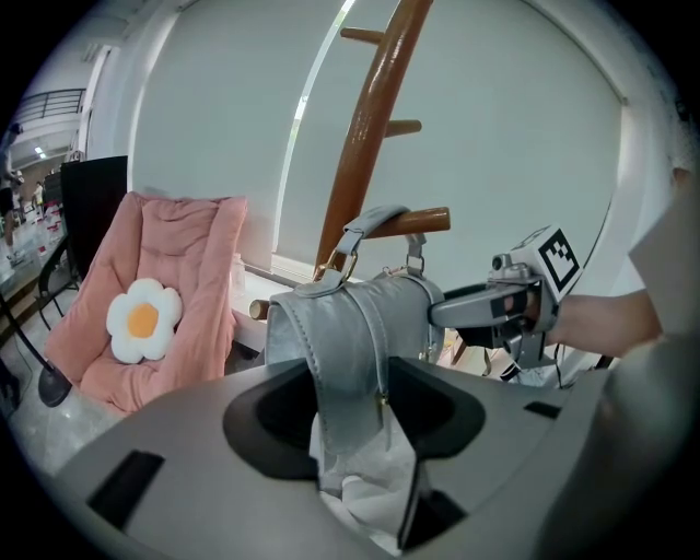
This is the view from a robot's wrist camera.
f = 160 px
* **dist the rack pole at pixel x=369, y=132 to the spot at x=458, y=361:** 88 centimetres.
* **foreground pick, the spot at x=275, y=198 vs the spot at x=341, y=400:** The spot at x=341, y=400.
* **farther from camera (the grey top handle vs the spot at x=426, y=144):** The spot at x=426, y=144.
* **shallower of the spot at x=374, y=322 and the spot at x=360, y=185:** The spot at x=374, y=322.
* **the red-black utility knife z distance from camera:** Can't see any red-black utility knife.
